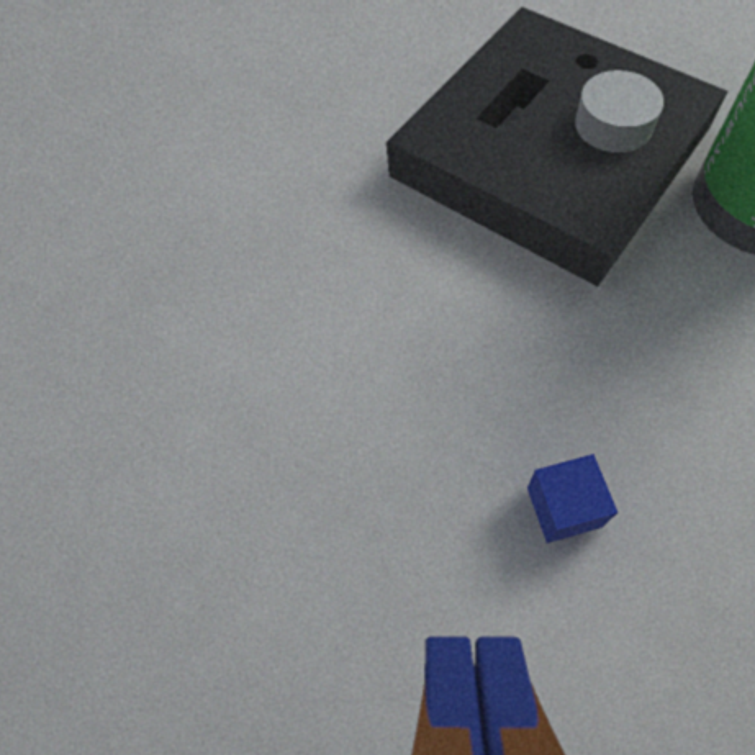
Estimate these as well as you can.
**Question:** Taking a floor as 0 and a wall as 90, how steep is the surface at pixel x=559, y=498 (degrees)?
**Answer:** 0

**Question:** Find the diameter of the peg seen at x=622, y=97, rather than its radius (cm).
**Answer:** 3.6

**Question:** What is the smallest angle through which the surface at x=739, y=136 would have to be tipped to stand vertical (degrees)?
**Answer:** 0

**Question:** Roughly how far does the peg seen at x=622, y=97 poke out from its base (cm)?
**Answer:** 1.4

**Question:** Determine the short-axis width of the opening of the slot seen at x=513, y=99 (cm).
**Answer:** 1.6

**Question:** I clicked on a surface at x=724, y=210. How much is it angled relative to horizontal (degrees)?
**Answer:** 89

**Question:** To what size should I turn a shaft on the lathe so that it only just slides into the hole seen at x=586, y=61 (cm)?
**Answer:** 1.1

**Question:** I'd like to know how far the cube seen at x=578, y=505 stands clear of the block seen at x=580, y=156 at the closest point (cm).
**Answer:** 8.8

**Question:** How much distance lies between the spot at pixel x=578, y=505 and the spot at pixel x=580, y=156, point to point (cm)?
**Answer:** 16.3

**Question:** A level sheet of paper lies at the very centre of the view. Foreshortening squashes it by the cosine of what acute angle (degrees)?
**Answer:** 28

